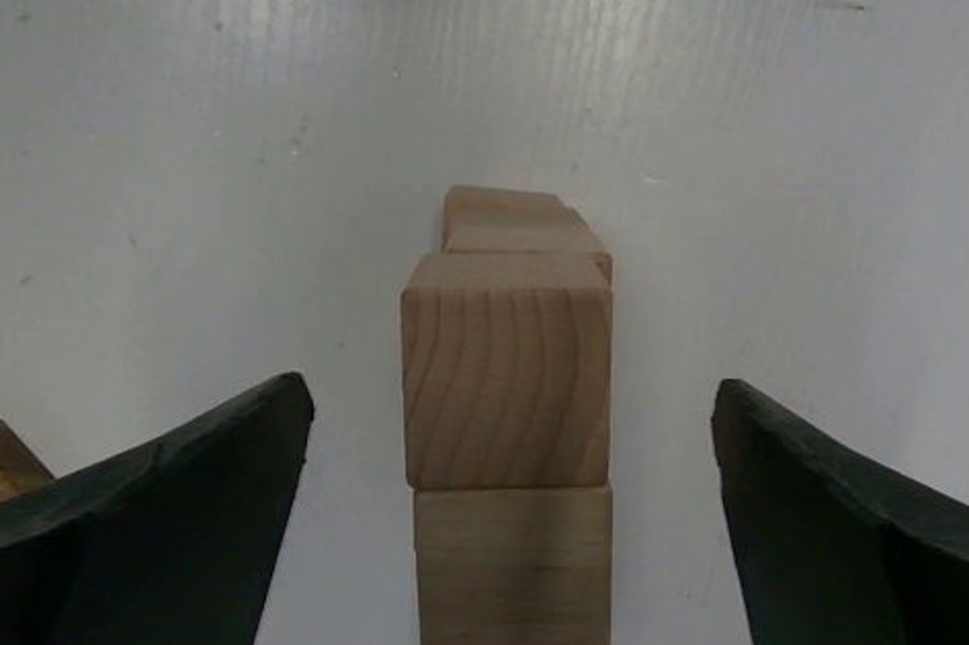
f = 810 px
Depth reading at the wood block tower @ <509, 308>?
Roughly 11.2 cm.
